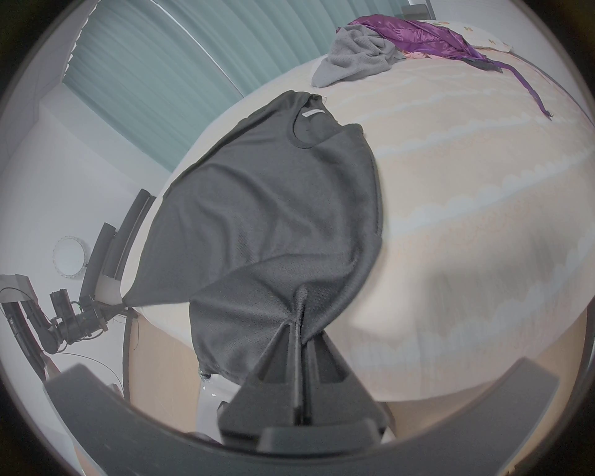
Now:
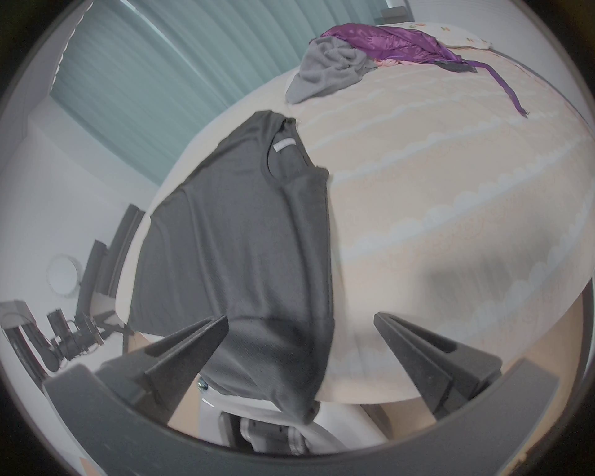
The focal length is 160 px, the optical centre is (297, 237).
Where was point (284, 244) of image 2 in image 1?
[325, 213]
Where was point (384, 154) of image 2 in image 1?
[428, 132]
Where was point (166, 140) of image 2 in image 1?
[181, 126]
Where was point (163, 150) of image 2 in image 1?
[177, 136]
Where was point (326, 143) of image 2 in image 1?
[364, 120]
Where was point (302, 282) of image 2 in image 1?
[352, 255]
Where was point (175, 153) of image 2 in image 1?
[190, 140]
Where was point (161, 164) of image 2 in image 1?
[175, 150]
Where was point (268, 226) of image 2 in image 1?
[304, 196]
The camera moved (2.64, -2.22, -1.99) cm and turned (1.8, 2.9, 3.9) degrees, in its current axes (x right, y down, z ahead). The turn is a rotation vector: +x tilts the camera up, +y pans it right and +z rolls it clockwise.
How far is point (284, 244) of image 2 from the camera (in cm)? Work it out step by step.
Same point in image 1: (325, 213)
Lens distortion: small
Without the rotation = (325, 213) rotated by (-1.8, -2.9, -3.9) degrees = (315, 217)
Disparity in x = 315 − 284 = 31 px
Pixels from centre = 315 − 297 = 18 px
Depth = (focal length × move right − pixels from centre × move ahead) ÷ disparity = (160 × 2.64 − 18 × (-1.99)) ÷ 31 = (422.4 − (-35.82)) ÷ 31 = 458.22 ÷ 31 = 14.8 cm
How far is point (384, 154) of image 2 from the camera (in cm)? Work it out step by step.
Same point in image 1: (428, 132)
Lens distortion: too large to triangulate
Depth ≈ 14.3 cm
